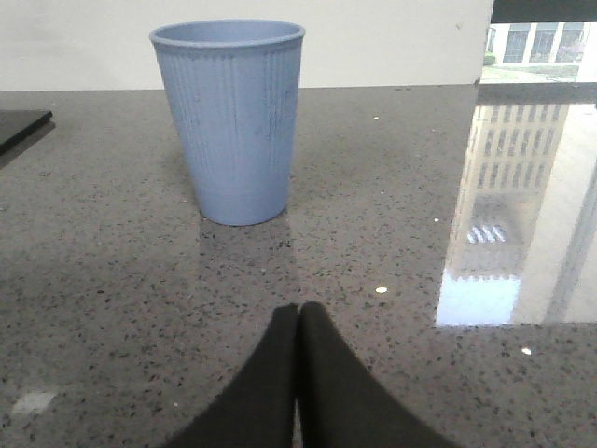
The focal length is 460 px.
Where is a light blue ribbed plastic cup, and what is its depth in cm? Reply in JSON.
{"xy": [231, 116], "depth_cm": 23.2}
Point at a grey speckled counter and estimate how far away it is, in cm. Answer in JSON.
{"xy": [392, 262], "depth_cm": 24.4}
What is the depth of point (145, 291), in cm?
22.5
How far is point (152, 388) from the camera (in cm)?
17.6
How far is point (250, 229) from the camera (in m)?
0.275
